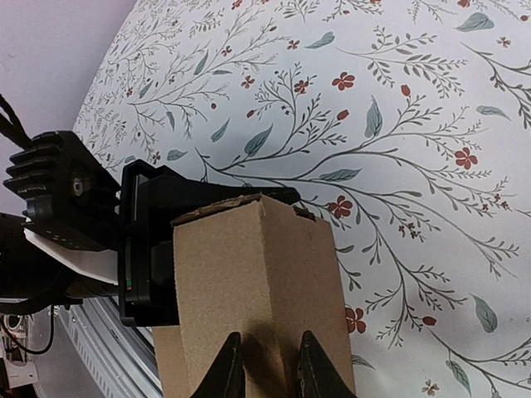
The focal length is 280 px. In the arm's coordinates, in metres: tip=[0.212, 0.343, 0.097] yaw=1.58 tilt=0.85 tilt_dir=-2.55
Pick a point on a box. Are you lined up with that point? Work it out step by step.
Box: pixel (257, 271)
Spot straight below the gripper: (269, 343)
Gap right in the picture ≈ -0.003 m
Gap up in the picture ≈ 0.026 m
Picture right, in the arm's axes = (cos(yaw), sin(yaw)) = (cos(1.58), sin(1.58)) = (-0.009, 1.000)
Picture up, in the arm's axes = (-sin(yaw), cos(yaw)) = (-1.000, -0.009)
Move = gap right × picture right + gap up × picture up = -0.003 × (-0.009, 1.000) + 0.026 × (-1.000, -0.009) = (-0.026, -0.003) m
Target = tip + move = (0.212, 0.343) + (-0.026, -0.003) = (0.186, 0.340) m
Length of the move = √((-0.026)² + (-0.003)²) = 0.026 m
Lined up (within 0.02 m)? 0.026 ≥ 0.02, so no
